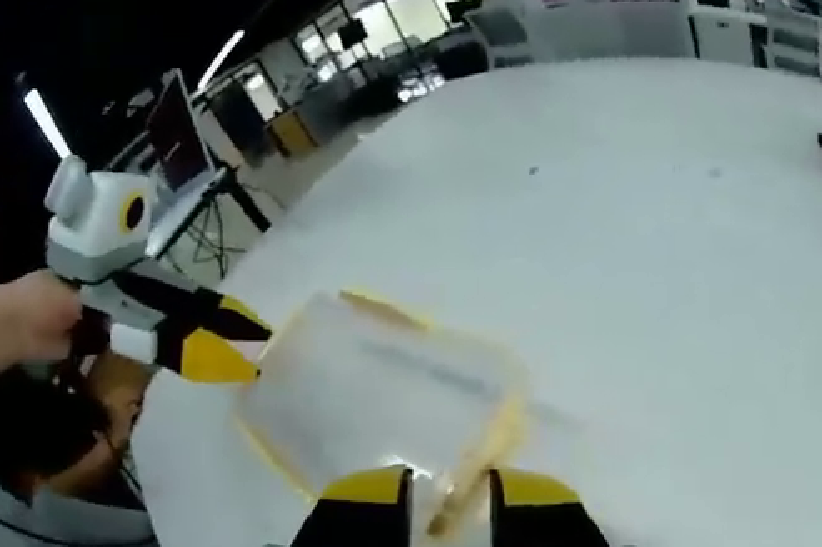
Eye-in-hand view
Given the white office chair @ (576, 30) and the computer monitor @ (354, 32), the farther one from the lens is the computer monitor.
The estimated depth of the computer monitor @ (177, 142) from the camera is 20.7 inches.
